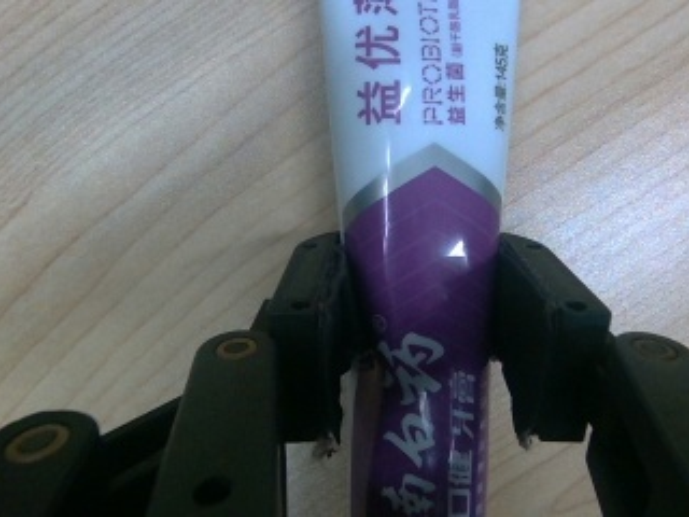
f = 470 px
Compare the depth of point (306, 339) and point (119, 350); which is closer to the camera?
point (306, 339)

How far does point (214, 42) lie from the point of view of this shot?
around 10.3 centimeters

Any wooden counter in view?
yes

